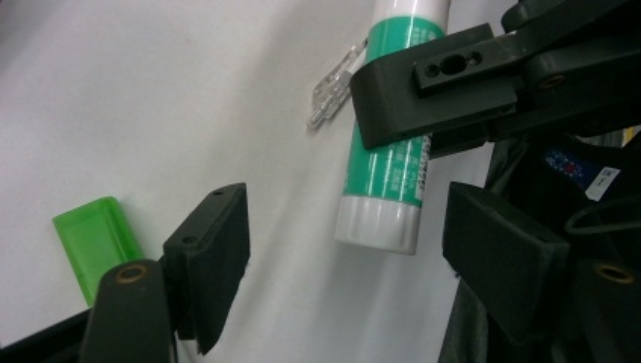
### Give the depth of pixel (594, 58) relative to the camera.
Approx. 67 mm

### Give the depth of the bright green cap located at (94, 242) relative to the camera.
Approx. 132 mm

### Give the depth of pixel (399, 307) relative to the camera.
Approx. 167 mm

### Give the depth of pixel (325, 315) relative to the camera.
Approx. 158 mm

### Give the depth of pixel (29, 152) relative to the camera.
Approx. 146 mm

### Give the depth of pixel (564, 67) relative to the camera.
Approx. 69 mm

